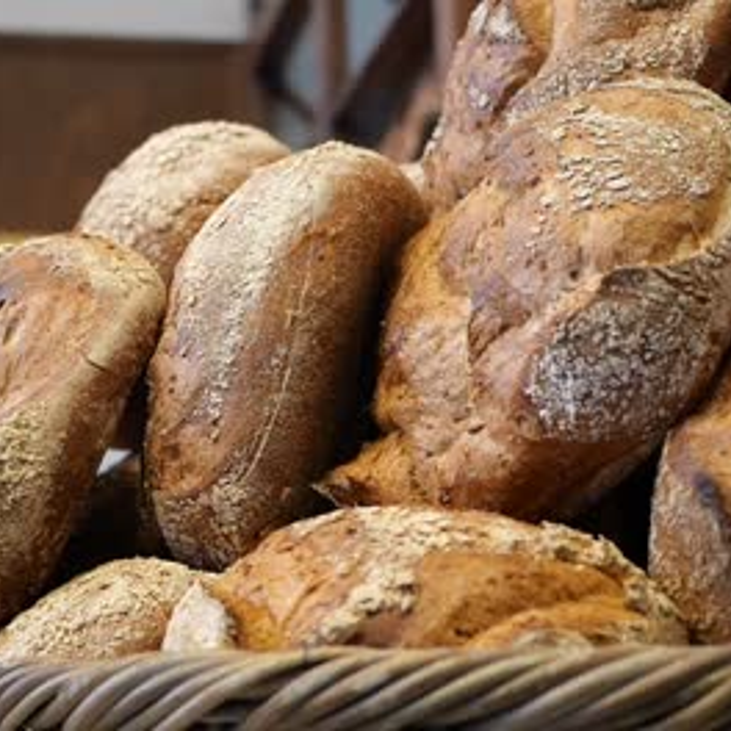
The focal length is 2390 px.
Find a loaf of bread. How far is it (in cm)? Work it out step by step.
Pixel: (425, 585)
Opposite edges: (181, 602), (652, 585)
Span in the image = sqrt((652 - 181)^2 + (602 - 585)^2) = 471 px
True span ≈ 27.3 cm
Depth = focal length * true span / span in the image = 2390 * 27.3 / 471 = 138.5 cm
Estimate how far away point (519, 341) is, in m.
1.46
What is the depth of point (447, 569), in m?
1.38
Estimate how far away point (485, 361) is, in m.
1.48
